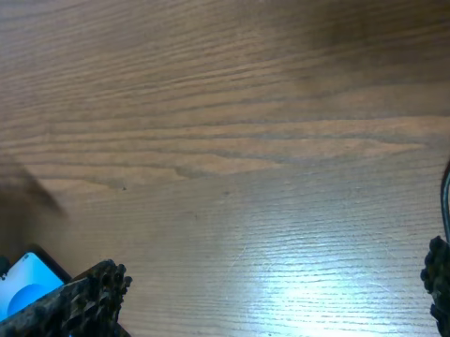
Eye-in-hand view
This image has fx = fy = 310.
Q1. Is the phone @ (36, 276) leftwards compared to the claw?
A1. Yes

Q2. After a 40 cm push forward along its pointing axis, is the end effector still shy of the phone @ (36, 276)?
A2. No

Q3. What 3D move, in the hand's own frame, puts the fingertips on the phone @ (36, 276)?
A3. 24.1 cm left / 16.8 cm down / 16.9 cm forward

